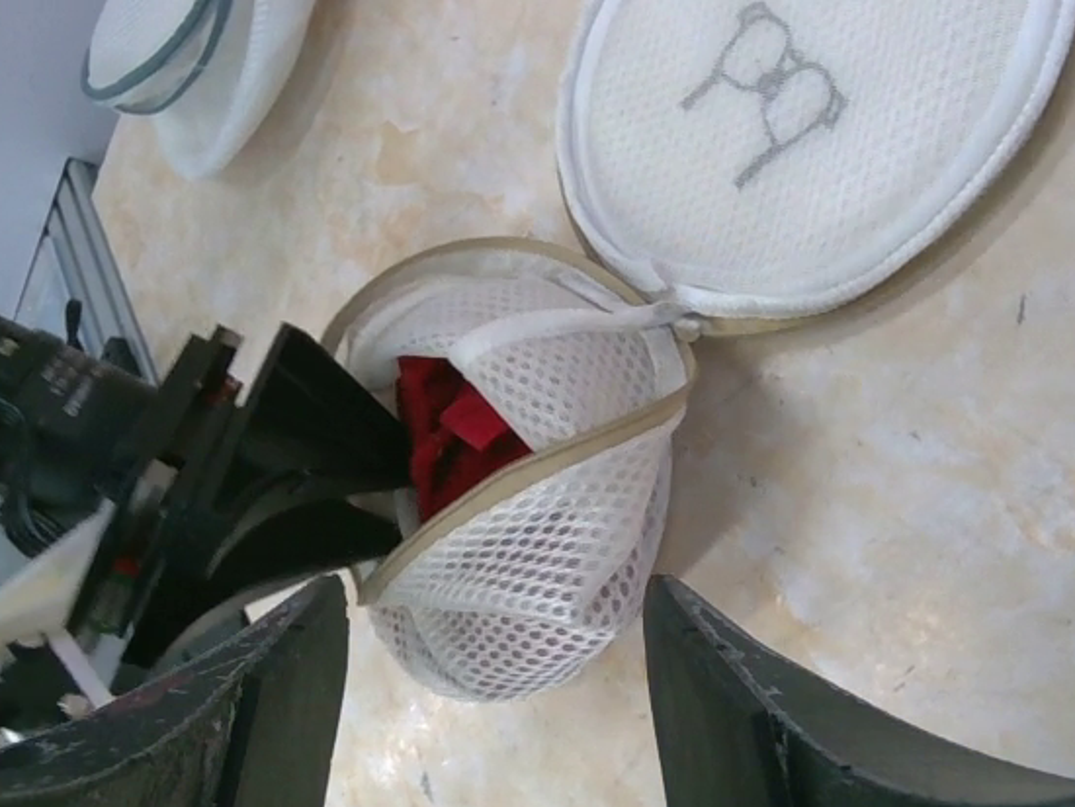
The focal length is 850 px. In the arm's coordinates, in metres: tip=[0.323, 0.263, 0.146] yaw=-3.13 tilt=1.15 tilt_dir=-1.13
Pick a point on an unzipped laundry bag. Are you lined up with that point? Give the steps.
Unzipped laundry bag: at (550, 567)
Spot straight below the gripper: (811, 583)
Gap right in the image ≈ -0.043 m
Gap up in the image ≈ 0.004 m
Image right, in the arm's axes = (cos(yaw), sin(yaw)) = (cos(-3.13), sin(-3.13)) = (-1.000, -0.012)
Image up, in the arm's axes = (-sin(yaw), cos(yaw)) = (0.012, -1.000)
Move = gap right · image right + gap up · image up = -0.043 · (-1.000, -0.012) + 0.004 · (0.012, -1.000) = (0.043, -0.003) m
Target = tip + move = (0.323, 0.263) + (0.043, -0.003) = (0.366, 0.260) m
Distance to move = √(0.043² + (-0.003)²) = 0.043 m
Lined up (within 0.02 m)? 0.043 ≥ 0.02, so no
